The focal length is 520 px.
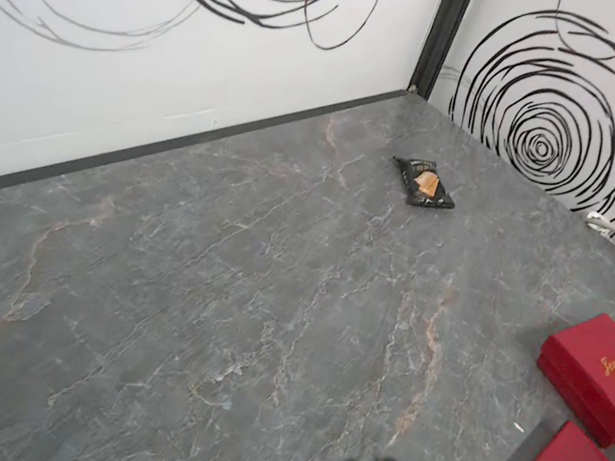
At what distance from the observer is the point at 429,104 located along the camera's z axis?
0.757 metres

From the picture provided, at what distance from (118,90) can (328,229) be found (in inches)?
9.07

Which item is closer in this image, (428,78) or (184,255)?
(184,255)

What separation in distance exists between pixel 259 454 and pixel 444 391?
0.149 m

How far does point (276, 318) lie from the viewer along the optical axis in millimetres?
416

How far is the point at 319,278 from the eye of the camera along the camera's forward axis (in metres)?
0.457

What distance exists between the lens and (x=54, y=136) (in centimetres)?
49.1

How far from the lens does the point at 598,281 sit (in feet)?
1.826

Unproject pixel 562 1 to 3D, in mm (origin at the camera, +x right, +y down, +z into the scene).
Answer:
(337, -284, 636)

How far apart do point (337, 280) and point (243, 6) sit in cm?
28.1

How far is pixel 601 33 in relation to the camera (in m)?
0.612

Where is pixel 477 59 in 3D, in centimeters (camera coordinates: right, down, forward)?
(25.9, -24.3, 75.3)

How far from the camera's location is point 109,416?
1.108 ft

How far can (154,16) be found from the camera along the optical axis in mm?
480

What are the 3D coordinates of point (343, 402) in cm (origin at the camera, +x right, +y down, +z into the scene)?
(2.8, 11.2, 38.0)

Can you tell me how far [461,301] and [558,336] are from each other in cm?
8.9

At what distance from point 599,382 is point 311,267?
0.815 ft

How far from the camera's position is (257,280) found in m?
0.440

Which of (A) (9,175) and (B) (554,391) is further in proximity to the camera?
(A) (9,175)

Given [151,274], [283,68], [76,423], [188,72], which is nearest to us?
[76,423]

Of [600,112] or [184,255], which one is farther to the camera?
[600,112]

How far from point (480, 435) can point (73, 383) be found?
27.6 centimetres

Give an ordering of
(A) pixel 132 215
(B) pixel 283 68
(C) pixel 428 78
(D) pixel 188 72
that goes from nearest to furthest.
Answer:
(A) pixel 132 215 → (D) pixel 188 72 → (B) pixel 283 68 → (C) pixel 428 78
